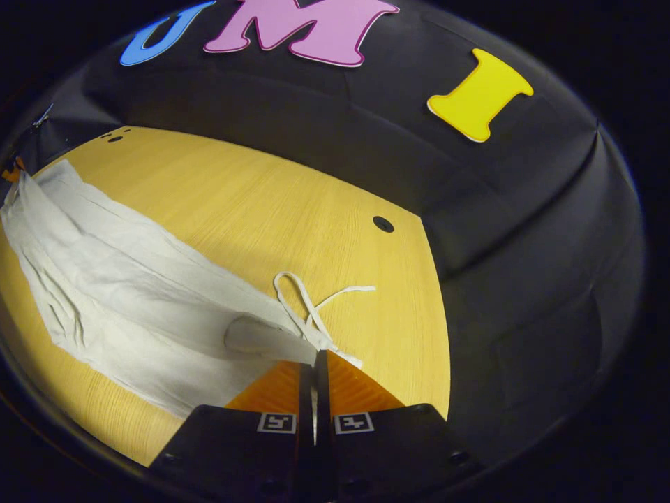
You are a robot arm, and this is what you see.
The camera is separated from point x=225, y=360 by 7 in.
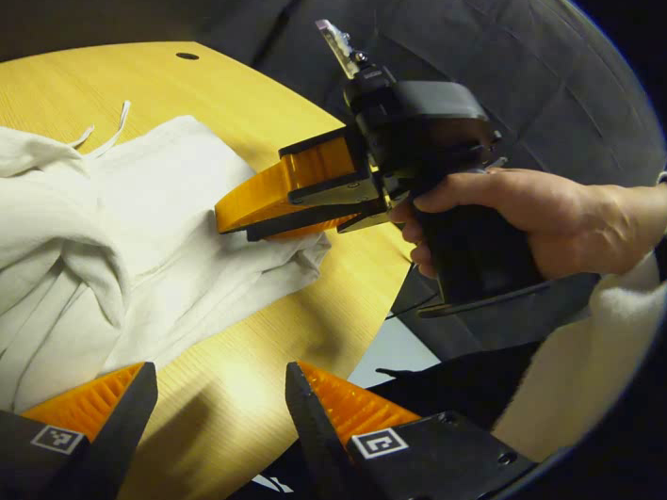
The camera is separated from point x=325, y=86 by 33 in.
